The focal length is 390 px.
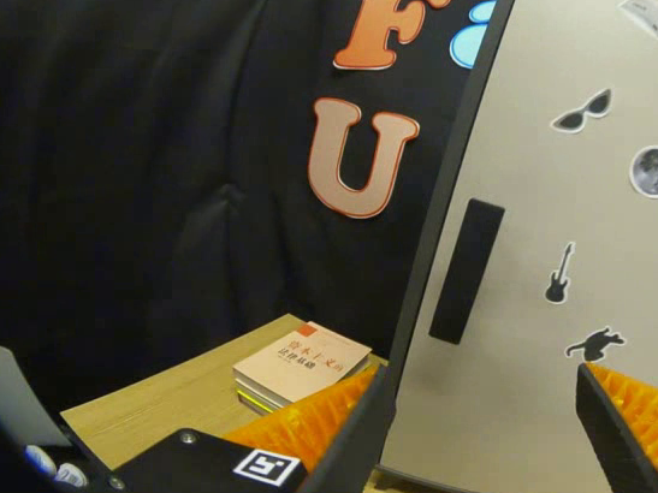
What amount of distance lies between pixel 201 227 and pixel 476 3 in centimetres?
91.2

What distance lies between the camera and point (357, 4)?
0.803 metres

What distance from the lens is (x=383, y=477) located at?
523 millimetres

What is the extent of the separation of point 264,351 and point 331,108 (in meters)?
0.613

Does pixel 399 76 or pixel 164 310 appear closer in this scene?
pixel 399 76

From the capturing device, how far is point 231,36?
914mm

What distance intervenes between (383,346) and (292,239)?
375mm

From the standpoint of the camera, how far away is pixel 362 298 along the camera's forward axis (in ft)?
3.093

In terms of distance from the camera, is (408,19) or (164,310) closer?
(408,19)

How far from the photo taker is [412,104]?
772 millimetres

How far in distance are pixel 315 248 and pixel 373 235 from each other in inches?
6.66

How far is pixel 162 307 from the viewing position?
105.9 centimetres

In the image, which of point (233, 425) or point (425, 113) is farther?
point (425, 113)

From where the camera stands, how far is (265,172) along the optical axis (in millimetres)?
1009

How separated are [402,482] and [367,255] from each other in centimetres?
56.2

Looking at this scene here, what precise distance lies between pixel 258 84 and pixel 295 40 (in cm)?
16.1

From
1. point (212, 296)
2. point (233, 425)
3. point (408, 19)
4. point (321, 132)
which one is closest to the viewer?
point (233, 425)

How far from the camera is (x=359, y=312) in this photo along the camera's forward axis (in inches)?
37.78

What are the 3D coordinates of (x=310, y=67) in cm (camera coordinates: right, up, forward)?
(-7.9, 49.3, 89.8)

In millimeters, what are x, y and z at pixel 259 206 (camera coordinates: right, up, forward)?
(-187, 113, 1024)

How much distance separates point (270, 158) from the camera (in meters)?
0.998

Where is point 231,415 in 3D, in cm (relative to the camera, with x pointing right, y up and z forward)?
(-19.9, -32.6, 61.7)

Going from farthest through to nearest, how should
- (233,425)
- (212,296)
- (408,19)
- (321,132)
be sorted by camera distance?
(212,296), (321,132), (408,19), (233,425)
